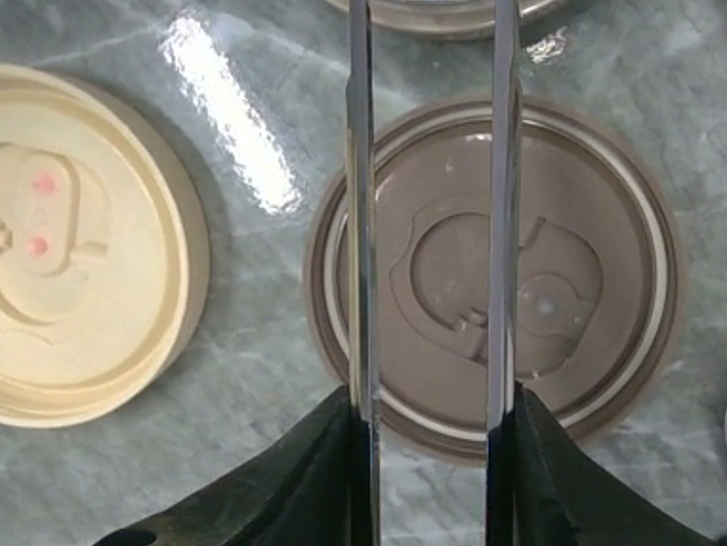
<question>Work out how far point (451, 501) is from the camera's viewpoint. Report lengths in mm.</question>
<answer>Point (451, 501) sits about 261 millimeters away.</answer>
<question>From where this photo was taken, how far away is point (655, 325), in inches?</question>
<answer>Around 8.9 inches.</answer>
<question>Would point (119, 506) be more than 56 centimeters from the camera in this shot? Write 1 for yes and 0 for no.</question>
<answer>0</answer>
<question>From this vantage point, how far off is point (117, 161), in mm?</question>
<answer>It's 252 millimeters away.</answer>
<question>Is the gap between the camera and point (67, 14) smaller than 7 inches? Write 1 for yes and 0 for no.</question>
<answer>0</answer>
